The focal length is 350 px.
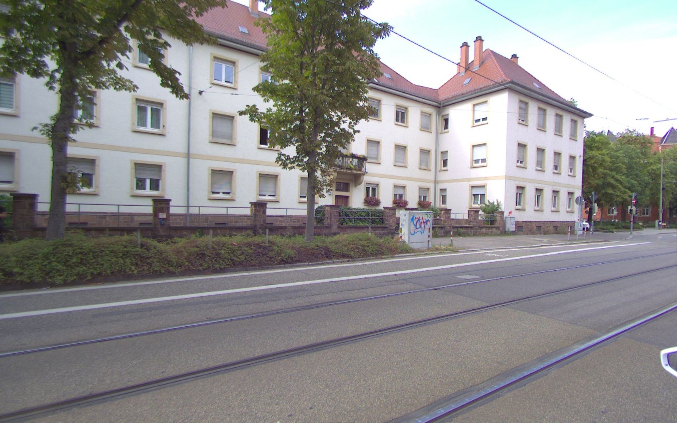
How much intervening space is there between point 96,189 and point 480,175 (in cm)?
2383

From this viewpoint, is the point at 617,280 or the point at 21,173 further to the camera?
the point at 21,173

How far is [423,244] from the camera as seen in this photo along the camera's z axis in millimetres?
14067

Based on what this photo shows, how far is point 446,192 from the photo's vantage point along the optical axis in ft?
93.1

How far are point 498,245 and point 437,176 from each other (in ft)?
43.4

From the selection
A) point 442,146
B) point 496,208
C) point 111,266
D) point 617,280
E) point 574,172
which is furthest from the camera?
point 574,172

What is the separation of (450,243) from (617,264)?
575 cm

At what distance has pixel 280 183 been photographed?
21.2 meters

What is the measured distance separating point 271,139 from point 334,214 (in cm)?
551

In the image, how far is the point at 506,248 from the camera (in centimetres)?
1454

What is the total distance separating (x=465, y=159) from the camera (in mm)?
26826

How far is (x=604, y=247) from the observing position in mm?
15925

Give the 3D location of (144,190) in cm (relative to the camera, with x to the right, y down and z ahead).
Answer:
(-968, -109, 1710)

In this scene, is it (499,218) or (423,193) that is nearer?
(499,218)

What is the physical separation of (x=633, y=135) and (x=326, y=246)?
72.4m

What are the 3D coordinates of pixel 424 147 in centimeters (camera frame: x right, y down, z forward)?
(686, -527, 2846)

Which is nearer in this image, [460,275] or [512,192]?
[460,275]

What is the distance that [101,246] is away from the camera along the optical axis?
7.55 m

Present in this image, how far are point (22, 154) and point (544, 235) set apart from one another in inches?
1131

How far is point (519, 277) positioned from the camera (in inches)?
312

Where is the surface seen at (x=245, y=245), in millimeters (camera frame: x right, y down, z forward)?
(-2551, 816, 9268)

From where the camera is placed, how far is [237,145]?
1972 centimetres

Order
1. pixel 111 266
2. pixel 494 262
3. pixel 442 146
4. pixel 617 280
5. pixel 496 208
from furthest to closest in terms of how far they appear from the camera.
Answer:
pixel 442 146 → pixel 496 208 → pixel 494 262 → pixel 617 280 → pixel 111 266
